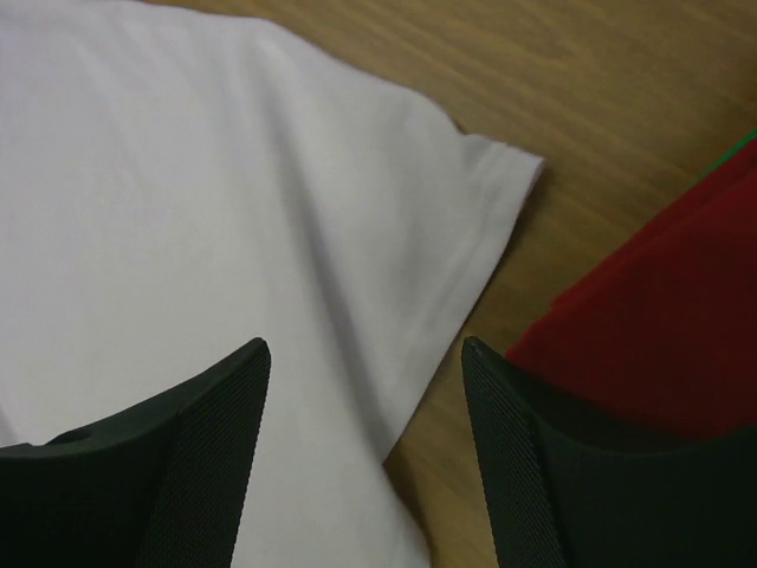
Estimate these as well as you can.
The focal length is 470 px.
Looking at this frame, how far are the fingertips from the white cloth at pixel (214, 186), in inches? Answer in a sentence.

The distance from the fingertips to the white cloth at pixel (214, 186) is 5.9 inches.

